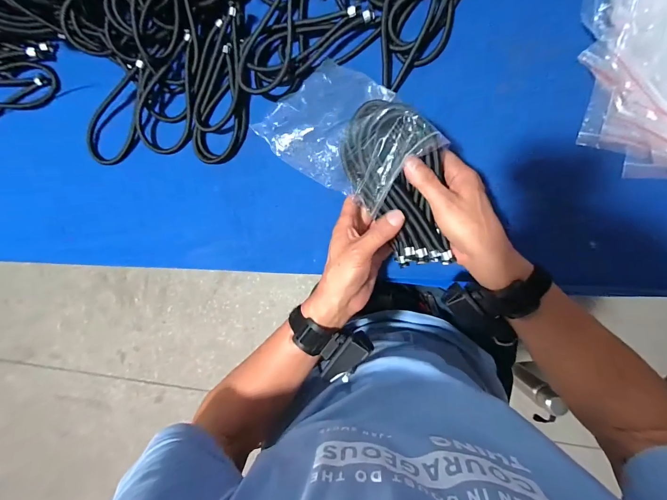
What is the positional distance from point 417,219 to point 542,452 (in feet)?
0.79

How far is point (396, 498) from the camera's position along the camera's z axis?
206 millimetres

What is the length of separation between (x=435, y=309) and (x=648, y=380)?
27.0 centimetres

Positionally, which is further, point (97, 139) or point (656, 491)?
point (97, 139)

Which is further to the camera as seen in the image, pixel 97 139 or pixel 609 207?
pixel 97 139

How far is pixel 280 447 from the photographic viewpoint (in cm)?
28.4

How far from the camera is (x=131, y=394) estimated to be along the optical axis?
130.7 centimetres

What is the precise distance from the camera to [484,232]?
296mm

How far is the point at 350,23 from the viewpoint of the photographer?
409 mm

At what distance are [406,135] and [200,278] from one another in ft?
3.75

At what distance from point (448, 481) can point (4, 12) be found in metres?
0.76

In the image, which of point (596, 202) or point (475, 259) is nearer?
point (475, 259)

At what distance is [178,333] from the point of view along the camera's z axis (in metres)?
1.24

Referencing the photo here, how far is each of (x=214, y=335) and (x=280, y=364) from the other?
996mm

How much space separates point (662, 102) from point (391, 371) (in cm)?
43.6

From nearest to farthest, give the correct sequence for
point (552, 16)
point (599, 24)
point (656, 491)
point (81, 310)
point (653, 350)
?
1. point (656, 491)
2. point (599, 24)
3. point (552, 16)
4. point (653, 350)
5. point (81, 310)

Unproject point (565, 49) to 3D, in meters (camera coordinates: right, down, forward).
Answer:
(0.318, -0.275, 0.418)

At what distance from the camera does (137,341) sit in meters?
1.27

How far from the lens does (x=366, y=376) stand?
0.37m

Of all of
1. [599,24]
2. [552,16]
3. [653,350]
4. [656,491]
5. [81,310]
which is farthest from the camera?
[81,310]

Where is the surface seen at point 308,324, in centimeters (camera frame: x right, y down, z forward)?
(-2.8, 8.4, 34.3)

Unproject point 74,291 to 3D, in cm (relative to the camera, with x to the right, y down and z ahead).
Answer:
(-111.6, 18.0, 131.3)

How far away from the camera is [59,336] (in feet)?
4.40
